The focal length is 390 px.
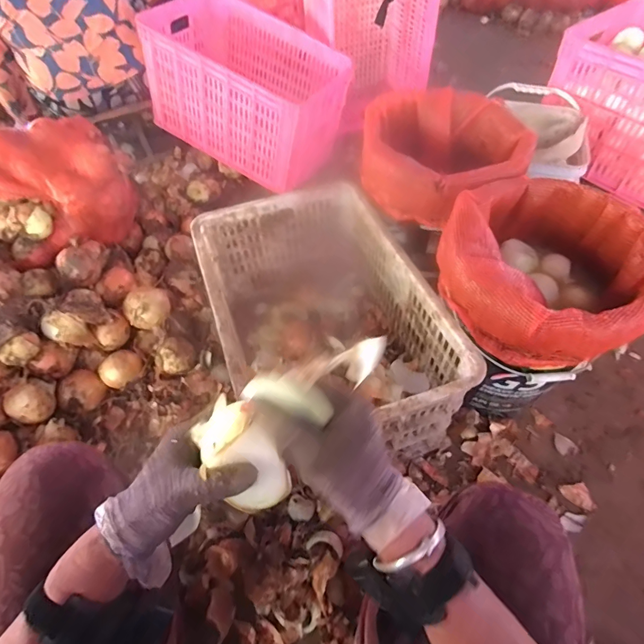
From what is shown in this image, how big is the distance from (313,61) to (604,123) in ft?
2.736

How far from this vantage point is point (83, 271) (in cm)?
85.8

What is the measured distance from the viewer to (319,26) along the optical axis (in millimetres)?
1262

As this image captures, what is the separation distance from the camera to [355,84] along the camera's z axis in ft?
5.211

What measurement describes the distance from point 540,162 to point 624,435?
62.8 centimetres

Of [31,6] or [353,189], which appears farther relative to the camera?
[31,6]

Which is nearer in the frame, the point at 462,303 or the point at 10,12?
the point at 462,303

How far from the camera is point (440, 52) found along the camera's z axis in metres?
1.723

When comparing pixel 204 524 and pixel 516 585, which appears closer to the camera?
pixel 516 585

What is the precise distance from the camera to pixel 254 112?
1033 mm

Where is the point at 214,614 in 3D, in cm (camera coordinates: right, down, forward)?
(-17.6, 48.0, 64.6)

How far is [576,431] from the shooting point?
2.712ft

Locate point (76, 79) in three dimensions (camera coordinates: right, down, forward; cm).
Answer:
(-69.3, -68.3, 110.9)

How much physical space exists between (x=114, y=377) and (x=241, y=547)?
16.83 inches

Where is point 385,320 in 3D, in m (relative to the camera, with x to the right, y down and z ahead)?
(0.140, -0.003, 0.864)

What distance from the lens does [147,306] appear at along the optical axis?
0.861 meters

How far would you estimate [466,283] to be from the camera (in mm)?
575

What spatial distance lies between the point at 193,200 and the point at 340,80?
0.555 meters

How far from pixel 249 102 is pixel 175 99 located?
272 mm

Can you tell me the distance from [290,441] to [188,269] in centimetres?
82.4

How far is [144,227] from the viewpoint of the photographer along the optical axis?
1120mm

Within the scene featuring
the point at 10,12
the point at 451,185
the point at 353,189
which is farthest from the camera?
the point at 10,12

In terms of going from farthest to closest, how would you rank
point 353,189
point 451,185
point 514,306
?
point 353,189 → point 451,185 → point 514,306
